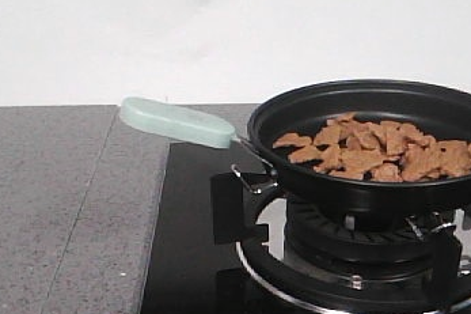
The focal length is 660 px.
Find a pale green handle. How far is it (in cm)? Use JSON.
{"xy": [152, 117], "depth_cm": 35.5}
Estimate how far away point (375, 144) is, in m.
0.414
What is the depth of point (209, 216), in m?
0.491
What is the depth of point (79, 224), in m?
0.489
